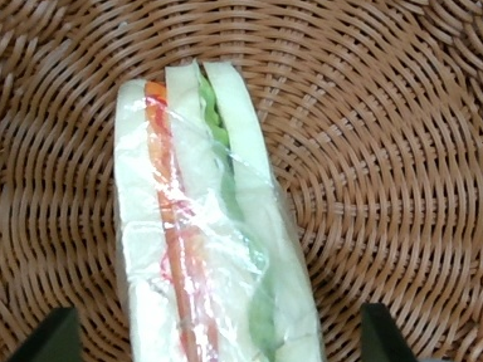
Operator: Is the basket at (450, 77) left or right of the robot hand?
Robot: Right, I think.
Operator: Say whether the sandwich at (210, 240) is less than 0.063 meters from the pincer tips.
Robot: Yep
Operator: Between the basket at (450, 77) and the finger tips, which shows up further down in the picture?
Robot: The finger tips are further down in the picture.
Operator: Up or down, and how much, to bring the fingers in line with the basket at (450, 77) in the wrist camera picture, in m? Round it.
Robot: Just 0.07 meters up.
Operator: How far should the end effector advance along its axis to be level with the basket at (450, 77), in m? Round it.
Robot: Looks like 0.05 meters.
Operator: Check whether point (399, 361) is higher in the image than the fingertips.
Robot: Nope.
